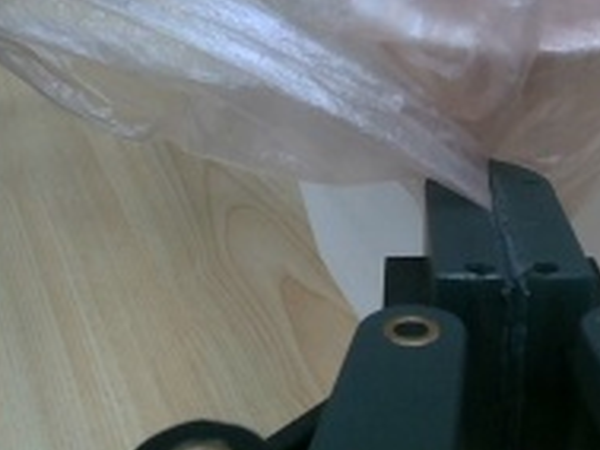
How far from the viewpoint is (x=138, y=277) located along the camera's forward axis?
0.899ft

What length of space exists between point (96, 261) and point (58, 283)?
0.01 meters

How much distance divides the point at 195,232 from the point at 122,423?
0.08 m

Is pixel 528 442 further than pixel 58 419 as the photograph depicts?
No

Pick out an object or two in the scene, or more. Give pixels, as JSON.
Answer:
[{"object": "bag", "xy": [274, 93]}]

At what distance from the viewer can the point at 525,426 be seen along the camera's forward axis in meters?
0.08

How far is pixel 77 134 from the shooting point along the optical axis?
33.1 cm

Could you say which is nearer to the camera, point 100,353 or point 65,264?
point 100,353

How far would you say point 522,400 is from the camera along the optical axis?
0.257 feet

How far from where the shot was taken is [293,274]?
0.861 feet

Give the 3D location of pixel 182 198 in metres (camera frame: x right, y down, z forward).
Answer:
(-0.046, -0.012, 0.295)

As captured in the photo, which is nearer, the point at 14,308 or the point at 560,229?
the point at 560,229

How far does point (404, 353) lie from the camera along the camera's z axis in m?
0.07

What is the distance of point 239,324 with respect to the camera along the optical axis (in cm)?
25.3

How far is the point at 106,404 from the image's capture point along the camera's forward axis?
0.24 m

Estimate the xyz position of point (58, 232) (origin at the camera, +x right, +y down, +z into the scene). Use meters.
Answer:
(-0.094, 0.002, 0.295)

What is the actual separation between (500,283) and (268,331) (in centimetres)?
17.6

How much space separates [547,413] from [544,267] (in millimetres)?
17
